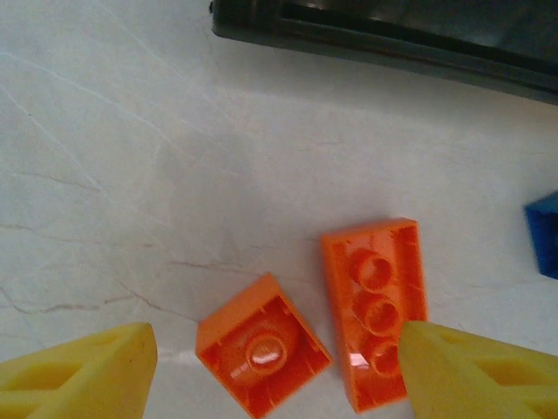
finger-to-hollow orange plastic brick seen at <372, 261> gap: 4.5 cm.
